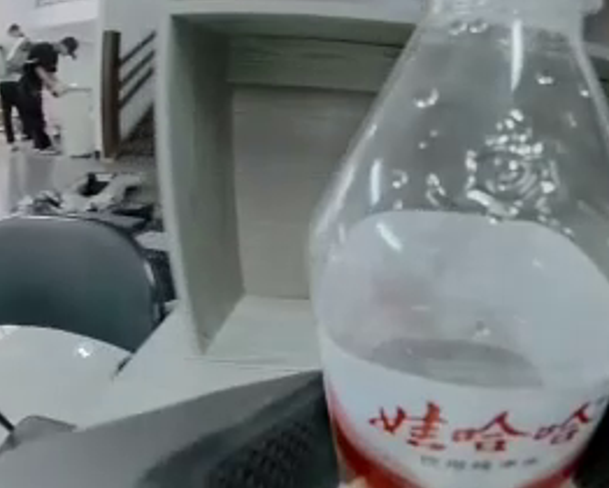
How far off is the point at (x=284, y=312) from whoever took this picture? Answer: about 47.4 centimetres
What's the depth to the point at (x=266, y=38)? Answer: about 36.6 centimetres
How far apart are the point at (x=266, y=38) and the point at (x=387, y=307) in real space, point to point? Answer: about 39.7 centimetres
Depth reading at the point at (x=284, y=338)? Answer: about 42.5 centimetres
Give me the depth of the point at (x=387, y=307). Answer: about 4.8 centimetres
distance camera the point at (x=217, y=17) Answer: about 28.2 centimetres
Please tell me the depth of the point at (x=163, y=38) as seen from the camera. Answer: about 28.1 centimetres
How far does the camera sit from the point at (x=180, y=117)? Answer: about 32.3 centimetres
